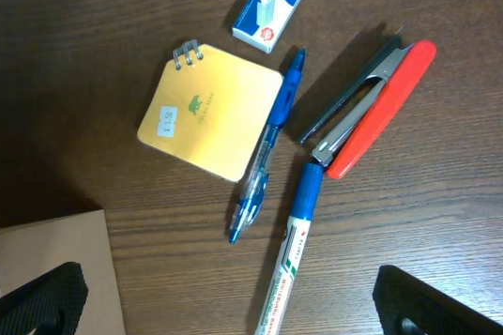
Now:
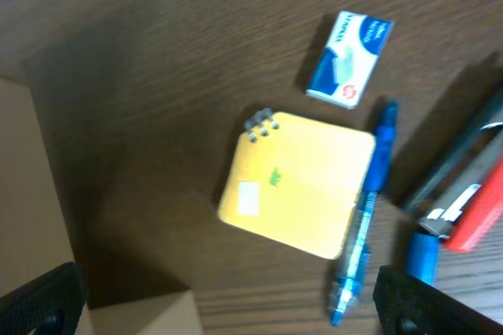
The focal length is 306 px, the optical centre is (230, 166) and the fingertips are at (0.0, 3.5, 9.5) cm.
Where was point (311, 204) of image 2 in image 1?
[223, 132]
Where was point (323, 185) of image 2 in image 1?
[235, 115]
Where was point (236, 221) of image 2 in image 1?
[153, 142]
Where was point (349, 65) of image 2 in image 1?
[270, 10]
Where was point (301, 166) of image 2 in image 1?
[219, 96]
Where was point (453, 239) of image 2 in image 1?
[333, 168]
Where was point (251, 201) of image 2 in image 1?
[169, 124]
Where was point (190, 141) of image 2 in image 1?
[118, 66]
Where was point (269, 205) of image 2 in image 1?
[186, 129]
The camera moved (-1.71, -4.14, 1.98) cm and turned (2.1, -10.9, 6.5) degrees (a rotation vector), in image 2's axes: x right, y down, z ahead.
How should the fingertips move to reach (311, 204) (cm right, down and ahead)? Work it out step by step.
In image 1: (223, 132)
Lens distortion: small
Corrected for the turn = (223, 132) rotated by (-2.1, 10.9, -6.5) degrees = (278, 141)
Parallax in y = 141 - 204 = -63 px
Pixels from centre = 141 - 166 = -25 px
Depth = (focal length * move down - pixels from centre * move ahead) / parallax = (306 * (-4.14) - (-25) * 1.98) / (-63) = (-1266.84 - (-49.5)) / (-63) = -1217.34 / (-63) = 19.3 cm
Right of the camera = (x - centre x) * depth / focal length = (311 - 230) * 19.3 / 306 = 5.1 cm
Down from the camera = (y - centre y) * depth / focal length = (204 - 166) * 19.3 / 306 = 2.4 cm
From the fingertips = (right, down, depth) - fingertips = (5.1, 2.4, 19.3) - (0.0, 3.5, 9.5) = (5.1, -1.1, 9.8) cm
Would closing now pinch that exact spot? no
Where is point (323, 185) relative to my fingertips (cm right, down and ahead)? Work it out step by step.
In image 1: (235, 115)
Lens distortion: small
Corrected for the turn = (235, 115) rotated by (-2.1, 10.9, -6.5) degrees = (288, 122)
Parallax in y = 122 - 185 = -63 px
Pixels from centre = 122 - 166 = -44 px
Depth = (focal length * move down - pixels from centre * move ahead) / parallax = (306 * (-4.14) - (-44) * 1.98) / (-63) = (-1266.84 - (-87.12)) / (-63) = -1179.72 / (-63) = 18.7 cm
Right of the camera = (x - centre x) * depth / focal length = (323 - 230) * 18.7 / 306 = 5.7 cm
Down from the camera = (y - centre y) * depth / focal length = (185 - 166) * 18.7 / 306 = 1.2 cm
From the fingertips = (right, down, depth) - fingertips = (5.7, 1.2, 18.7) - (0.0, 3.5, 9.5) = (5.7, -2.3, 9.2) cm
Would closing now pinch that exact spot? no
